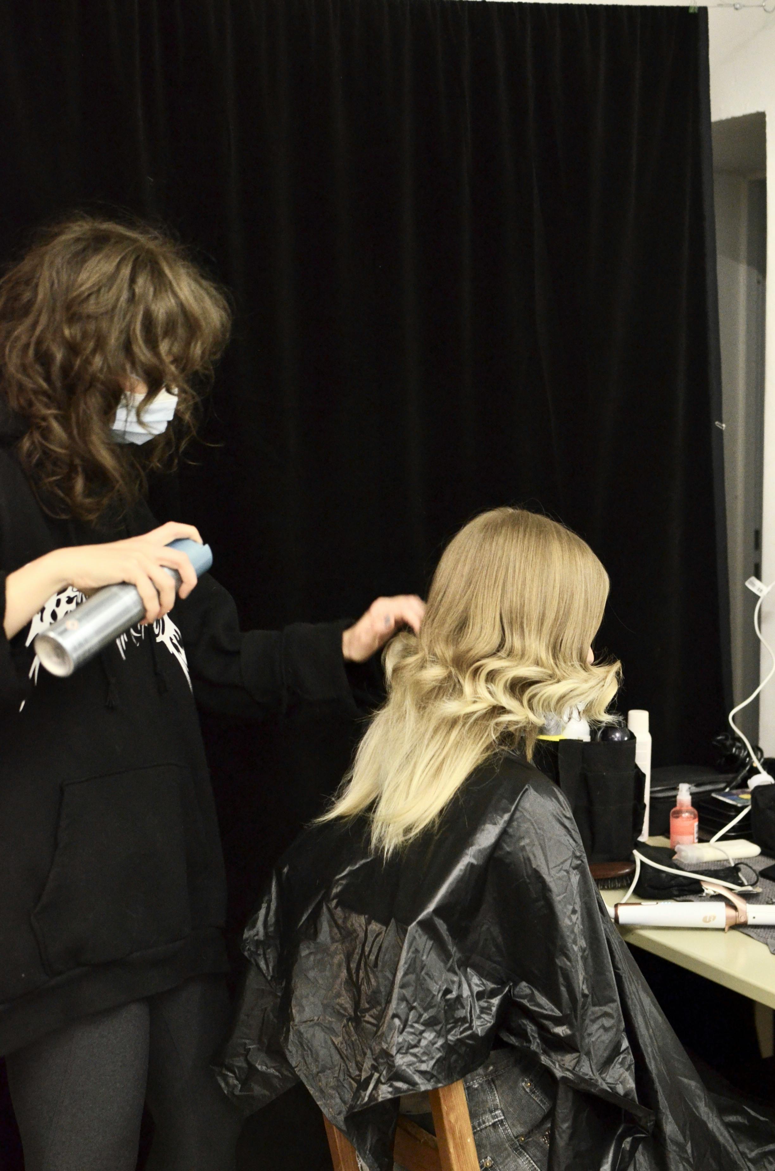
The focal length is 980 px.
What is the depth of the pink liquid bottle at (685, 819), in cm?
184.7
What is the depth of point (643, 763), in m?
1.954
